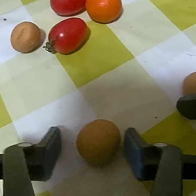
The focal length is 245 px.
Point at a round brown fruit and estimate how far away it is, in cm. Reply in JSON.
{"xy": [98, 141], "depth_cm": 14.2}
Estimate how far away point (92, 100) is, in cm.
18.6
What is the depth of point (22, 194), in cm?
6.8
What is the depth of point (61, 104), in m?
0.184
